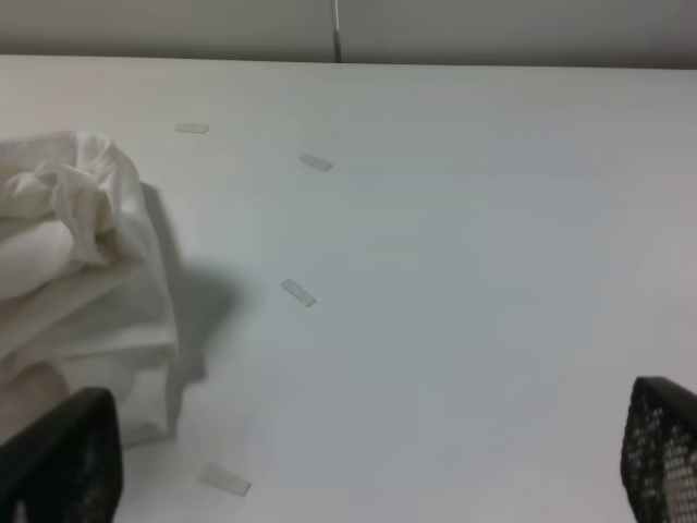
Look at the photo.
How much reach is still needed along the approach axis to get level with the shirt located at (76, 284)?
7.2 in
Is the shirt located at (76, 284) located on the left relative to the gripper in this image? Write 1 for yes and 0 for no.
1
